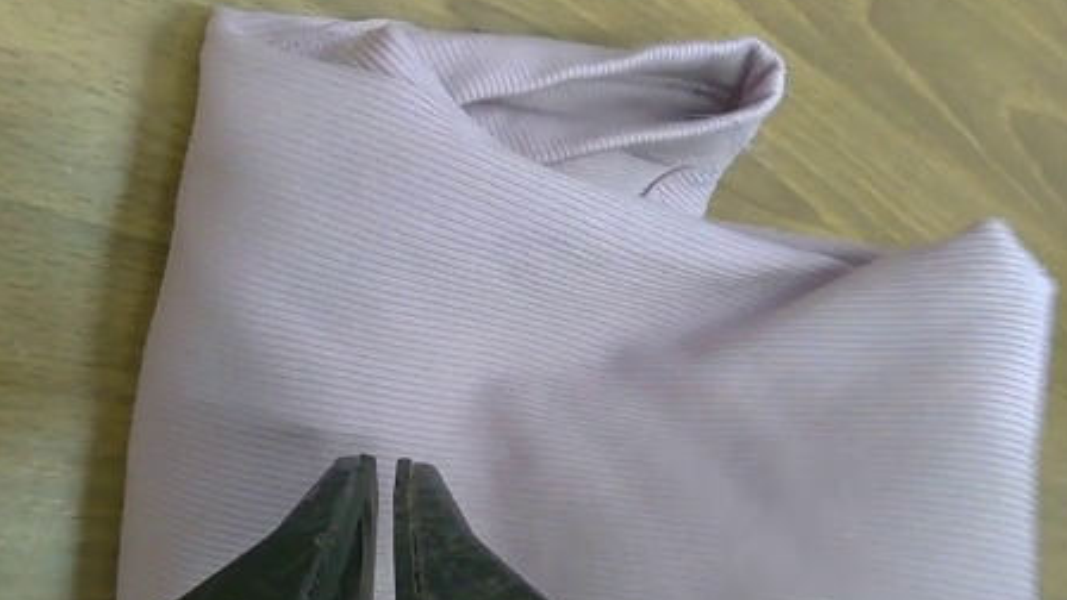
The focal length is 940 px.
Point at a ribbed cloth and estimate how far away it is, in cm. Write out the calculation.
Position in the image: (448, 258)
Edges: (128, 462), (1034, 516)
Span in pixels = √((1034 − 128)² + (516 − 462)²) = 908 px
Actual span ≈ 16.8 cm
Distance = focal length × actual span ÷ span in pixels = 940 × 16.8 ÷ 908 = 17.4 cm
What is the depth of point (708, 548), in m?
0.18
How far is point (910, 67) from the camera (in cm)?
30.4
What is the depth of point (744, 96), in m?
0.22
